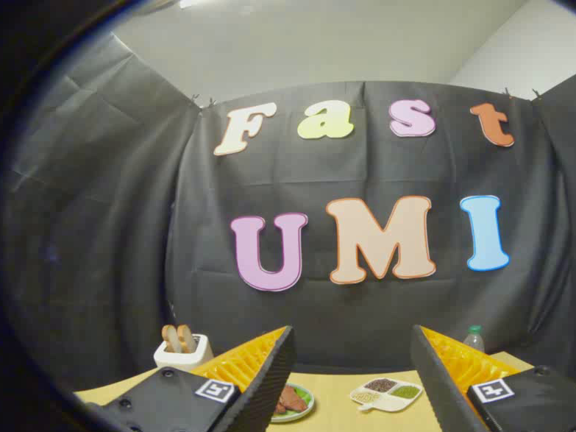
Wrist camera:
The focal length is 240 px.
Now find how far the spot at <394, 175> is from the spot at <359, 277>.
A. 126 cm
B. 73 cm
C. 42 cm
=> C
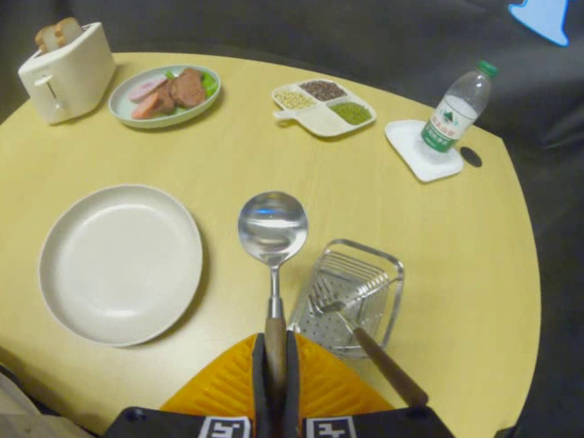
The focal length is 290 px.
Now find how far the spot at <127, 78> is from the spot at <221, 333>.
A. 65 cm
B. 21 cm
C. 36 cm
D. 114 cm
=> A
